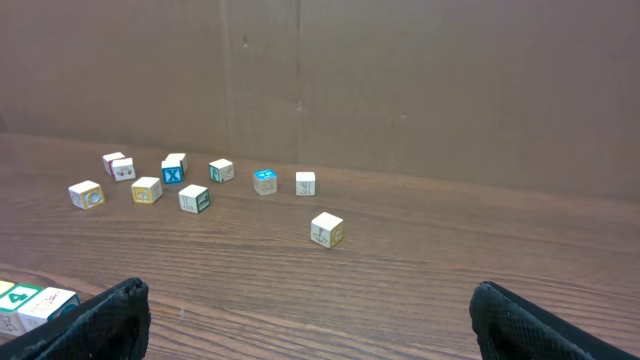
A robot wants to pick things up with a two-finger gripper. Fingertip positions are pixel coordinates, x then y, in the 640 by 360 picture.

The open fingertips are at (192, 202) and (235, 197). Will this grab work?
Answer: No

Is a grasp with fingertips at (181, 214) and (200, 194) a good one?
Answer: Yes

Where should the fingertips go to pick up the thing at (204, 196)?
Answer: [[173, 207], [217, 200]]

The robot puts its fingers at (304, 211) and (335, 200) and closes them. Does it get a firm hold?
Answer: No

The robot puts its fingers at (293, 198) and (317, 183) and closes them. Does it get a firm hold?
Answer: Yes

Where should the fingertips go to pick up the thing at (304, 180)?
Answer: [[290, 190], [320, 190]]

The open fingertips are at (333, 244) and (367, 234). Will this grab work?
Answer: No

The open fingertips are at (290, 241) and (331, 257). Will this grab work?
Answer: No

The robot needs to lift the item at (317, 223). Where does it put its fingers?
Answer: [[307, 229], [346, 244]]

